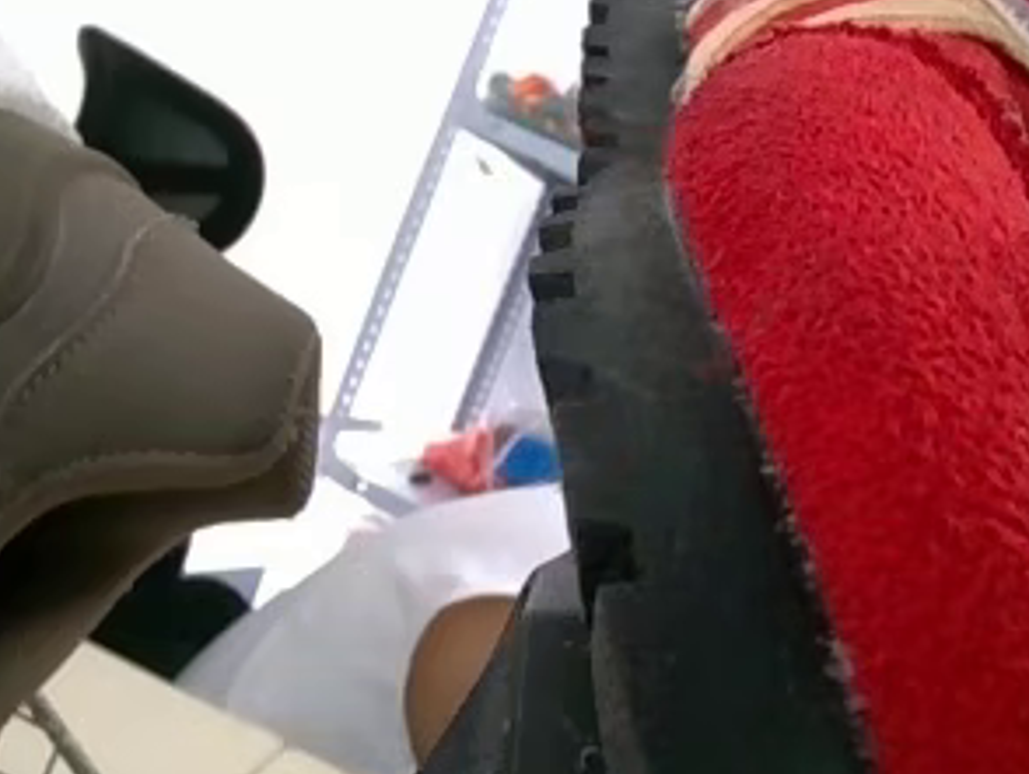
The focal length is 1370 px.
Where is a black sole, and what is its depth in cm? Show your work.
Pixel: (624, 330)
Opposite edges: (593, 674), (828, 636)
Span in the image = √((828 - 593)² + (674 - 636)²) = 238 px
Actual span ≈ 1.1 cm
Depth = focal length · actual span / span in the image = 1370 · 1.1 / 238 = 6.3 cm
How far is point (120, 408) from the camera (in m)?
0.170
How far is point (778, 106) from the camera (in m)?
0.070
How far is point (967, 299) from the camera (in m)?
0.062
